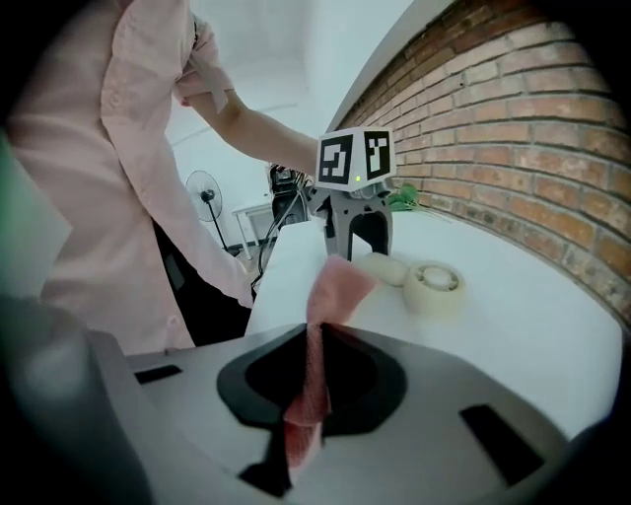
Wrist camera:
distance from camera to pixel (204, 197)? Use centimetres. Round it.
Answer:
Around 185 cm.
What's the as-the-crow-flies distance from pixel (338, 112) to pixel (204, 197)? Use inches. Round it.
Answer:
Somewhere around 82 in.
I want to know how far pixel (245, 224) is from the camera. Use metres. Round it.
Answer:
2.21 m, roughly.
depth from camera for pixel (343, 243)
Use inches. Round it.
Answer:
It's about 7 in away.
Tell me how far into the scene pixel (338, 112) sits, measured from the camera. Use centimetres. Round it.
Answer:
93 cm, roughly.
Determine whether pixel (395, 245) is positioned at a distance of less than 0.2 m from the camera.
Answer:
no
